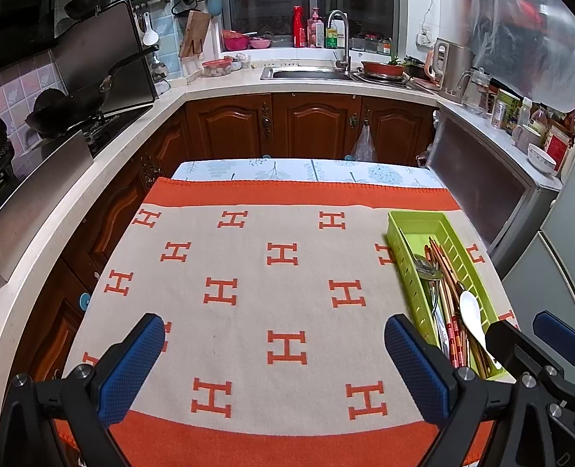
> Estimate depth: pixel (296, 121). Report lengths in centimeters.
100.9cm.
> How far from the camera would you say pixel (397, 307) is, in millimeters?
I'd estimate 328mm.
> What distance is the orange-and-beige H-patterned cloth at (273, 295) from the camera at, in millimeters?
The camera is 344mm from the orange-and-beige H-patterned cloth at (273, 295).
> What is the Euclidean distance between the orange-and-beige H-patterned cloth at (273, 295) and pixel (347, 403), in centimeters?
roughly 17.2cm
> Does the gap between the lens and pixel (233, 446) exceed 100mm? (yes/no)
yes
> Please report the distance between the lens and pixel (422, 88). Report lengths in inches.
Close to 40.4in.
